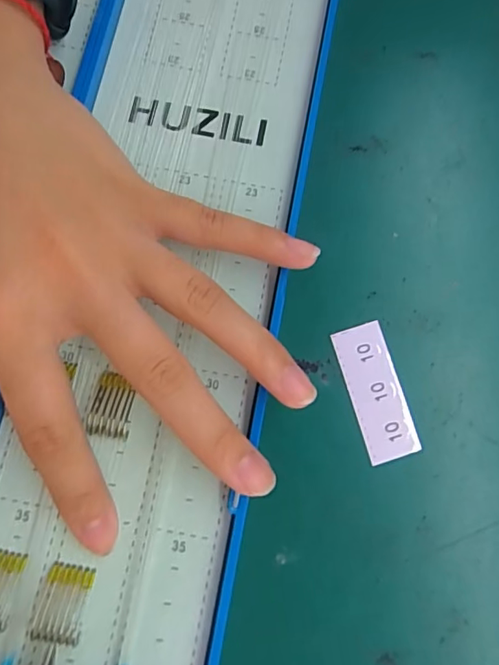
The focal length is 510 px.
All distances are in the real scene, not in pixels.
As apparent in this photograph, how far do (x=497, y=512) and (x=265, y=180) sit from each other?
13.9 centimetres

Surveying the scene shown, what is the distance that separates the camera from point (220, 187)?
0.606 feet

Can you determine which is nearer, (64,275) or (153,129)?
(64,275)

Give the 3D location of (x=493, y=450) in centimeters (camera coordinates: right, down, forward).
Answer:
(8.4, 4.0, 18.2)

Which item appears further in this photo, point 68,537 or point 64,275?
point 68,537

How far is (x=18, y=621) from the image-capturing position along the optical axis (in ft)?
0.561

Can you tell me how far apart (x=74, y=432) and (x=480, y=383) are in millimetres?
137

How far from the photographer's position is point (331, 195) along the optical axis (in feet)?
0.614

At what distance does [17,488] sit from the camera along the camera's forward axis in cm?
17.6

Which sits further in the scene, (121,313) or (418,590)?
(418,590)

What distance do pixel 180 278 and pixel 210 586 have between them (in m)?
0.098

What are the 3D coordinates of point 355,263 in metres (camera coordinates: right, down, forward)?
(0.039, -0.026, 0.186)

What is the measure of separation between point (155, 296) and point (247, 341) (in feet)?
0.101

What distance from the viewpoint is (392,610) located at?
17.8 cm

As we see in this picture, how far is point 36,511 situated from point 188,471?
50 millimetres

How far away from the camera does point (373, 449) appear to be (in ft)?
0.595

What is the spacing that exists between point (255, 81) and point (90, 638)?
19.8 cm

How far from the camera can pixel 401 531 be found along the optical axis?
0.590ft

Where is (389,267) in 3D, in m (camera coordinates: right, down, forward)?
(0.052, -0.025, 0.187)

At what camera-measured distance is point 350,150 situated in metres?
0.189

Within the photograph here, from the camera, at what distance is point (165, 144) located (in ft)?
0.610
